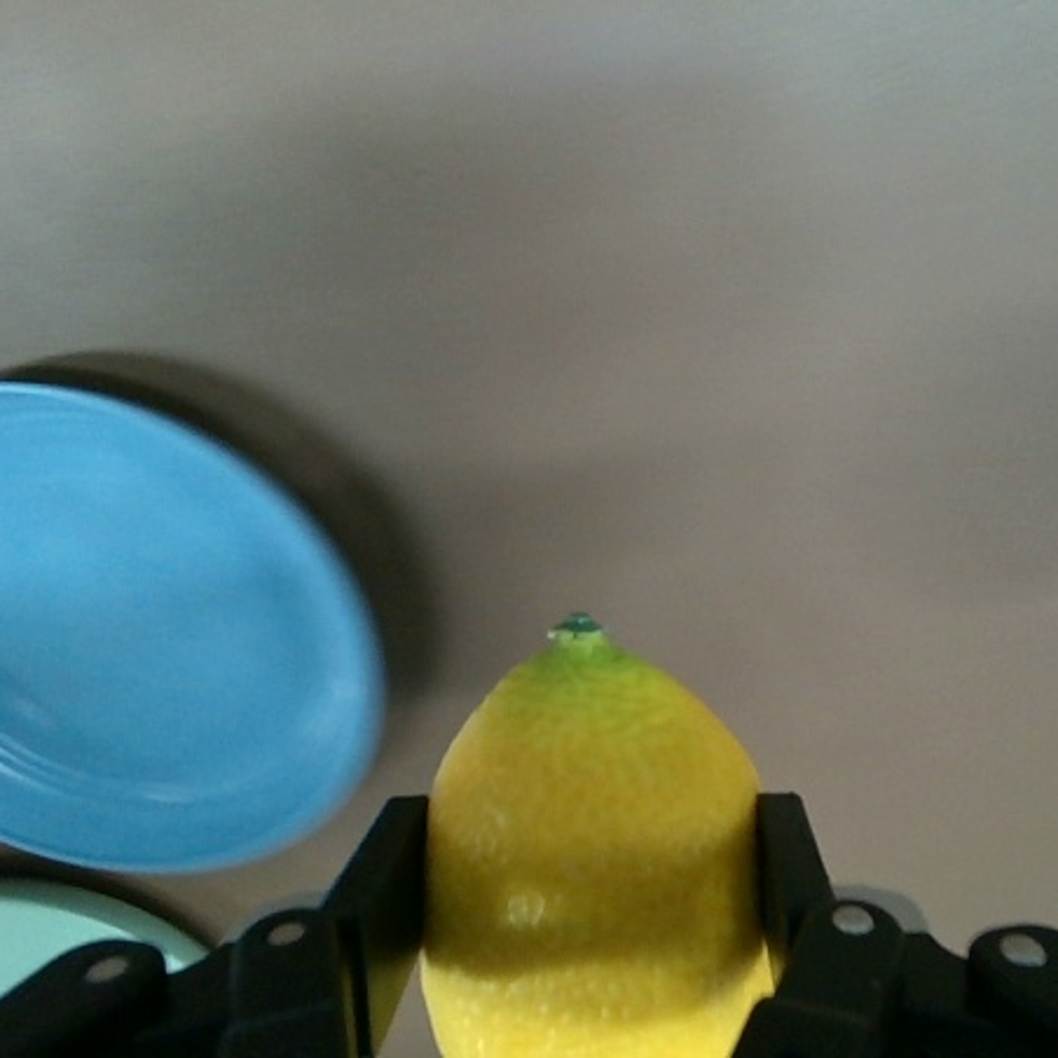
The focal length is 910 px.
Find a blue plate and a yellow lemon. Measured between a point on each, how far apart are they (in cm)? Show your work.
Blue plate: at (108, 640), depth ≈ 32.7 cm
Yellow lemon: at (588, 825), depth ≈ 13.4 cm
Gap across the image ≈ 18.9 cm
Depth gap = 32.7 - 13.4 = 19.3 cm
Straight-line distance = √(gap across the image² + depth gap²) = √(18.9² + 19.3²) = 27.0 cm
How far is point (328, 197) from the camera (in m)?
0.271
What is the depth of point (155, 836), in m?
0.352
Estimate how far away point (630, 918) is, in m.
0.130
